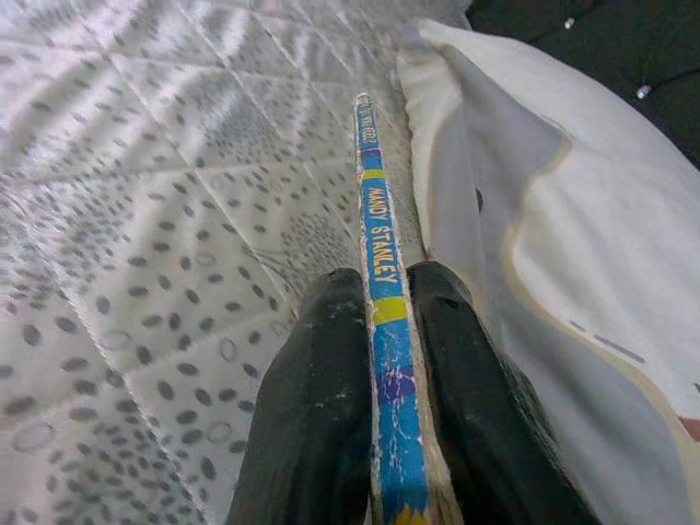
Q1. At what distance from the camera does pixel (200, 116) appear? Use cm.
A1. approximately 30.0 cm

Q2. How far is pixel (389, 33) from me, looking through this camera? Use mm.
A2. approximately 677 mm

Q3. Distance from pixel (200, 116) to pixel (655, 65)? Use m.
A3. approximately 0.641 m

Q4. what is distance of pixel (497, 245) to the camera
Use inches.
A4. approximately 11.5 in

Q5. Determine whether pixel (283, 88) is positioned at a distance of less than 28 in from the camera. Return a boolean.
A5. true

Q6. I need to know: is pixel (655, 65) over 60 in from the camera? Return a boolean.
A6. false

